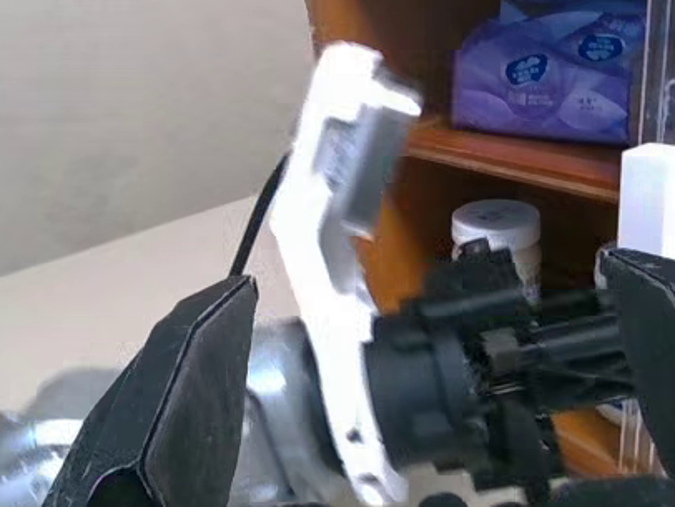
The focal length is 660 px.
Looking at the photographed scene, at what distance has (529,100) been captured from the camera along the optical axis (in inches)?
15.06

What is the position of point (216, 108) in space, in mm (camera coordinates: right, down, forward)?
(-161, -193, 865)

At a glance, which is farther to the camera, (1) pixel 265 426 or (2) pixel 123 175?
(2) pixel 123 175

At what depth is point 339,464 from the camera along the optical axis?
190 mm

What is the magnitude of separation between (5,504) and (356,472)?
0.357ft

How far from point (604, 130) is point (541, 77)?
0.049m

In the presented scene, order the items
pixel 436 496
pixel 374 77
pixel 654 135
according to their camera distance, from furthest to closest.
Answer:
pixel 654 135 > pixel 374 77 > pixel 436 496

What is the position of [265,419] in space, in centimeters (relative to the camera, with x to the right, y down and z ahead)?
(-2.0, 4.6, 18.2)

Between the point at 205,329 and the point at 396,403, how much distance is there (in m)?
0.101

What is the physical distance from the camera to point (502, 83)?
396 millimetres

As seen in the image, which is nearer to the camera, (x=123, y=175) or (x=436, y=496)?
(x=436, y=496)

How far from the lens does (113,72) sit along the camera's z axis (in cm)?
78.6

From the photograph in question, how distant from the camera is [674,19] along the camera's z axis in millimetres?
237

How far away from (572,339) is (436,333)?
3.8cm

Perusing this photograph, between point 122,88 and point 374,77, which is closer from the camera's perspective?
point 374,77

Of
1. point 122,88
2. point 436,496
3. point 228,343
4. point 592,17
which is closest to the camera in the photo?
point 436,496

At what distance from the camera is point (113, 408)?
7.6 cm

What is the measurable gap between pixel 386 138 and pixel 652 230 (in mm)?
133

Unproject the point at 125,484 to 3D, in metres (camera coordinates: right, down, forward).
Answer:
(-0.022, 0.024, 0.069)

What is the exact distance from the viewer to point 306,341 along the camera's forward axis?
18.8 centimetres

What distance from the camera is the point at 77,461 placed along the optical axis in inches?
2.74

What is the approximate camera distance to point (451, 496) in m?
0.066

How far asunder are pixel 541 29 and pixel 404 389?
28.2cm
